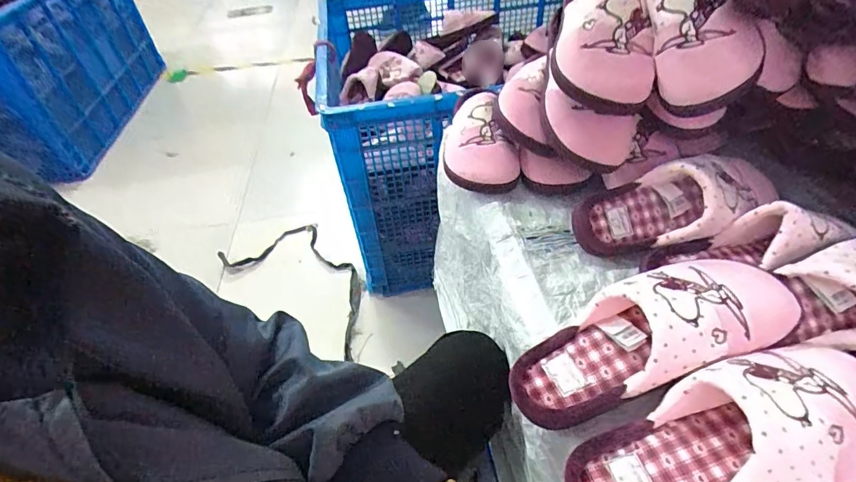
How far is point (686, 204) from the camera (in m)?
0.464
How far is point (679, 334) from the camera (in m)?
0.344
